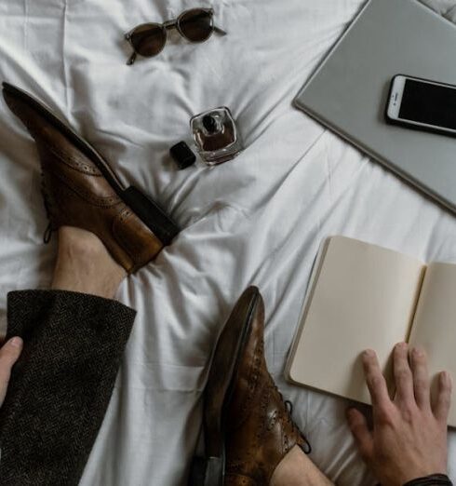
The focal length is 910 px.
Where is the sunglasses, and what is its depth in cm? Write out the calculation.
Position in the image: (183, 25)
Endpoints: (131, 45), (213, 19)
Apparent size = √((213 − 131)² + (45 − 19)²) = 86 px
True size ≈ 12.9 cm
Depth = focal length × true size / apparent size = 910 × 12.9 / 86 = 136.5 cm
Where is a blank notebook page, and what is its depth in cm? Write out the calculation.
Position in the image: (355, 315)
Endpoints: (317, 387), (386, 249)
Apparent size = √((386 − 317)² + (387 − 249)²) = 154 px
True size ≈ 22.0 cm
Depth = focal length × true size / apparent size = 910 × 22.0 / 154 = 130.0 cm
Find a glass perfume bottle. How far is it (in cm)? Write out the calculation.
Position in the image: (216, 135)
Endpoints: (207, 111), (224, 161)
Apparent size = √((224 − 207)² + (161 − 111)²) = 53 px
True size ≈ 7.8 cm
Depth = focal length × true size / apparent size = 910 × 7.8 / 53 = 133.9 cm
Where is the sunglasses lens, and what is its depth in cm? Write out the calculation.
Position in the image: (148, 39)
Endpoints: (133, 47), (165, 32)
Apparent size = √((165 − 133)² + (47 − 32)²) = 35 px
True size ≈ 5.3 cm
Depth = focal length × true size / apparent size = 910 × 5.3 / 35 = 137.8 cm
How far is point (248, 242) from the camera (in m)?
1.302
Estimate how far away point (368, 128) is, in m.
1.316
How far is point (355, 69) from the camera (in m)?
1.329
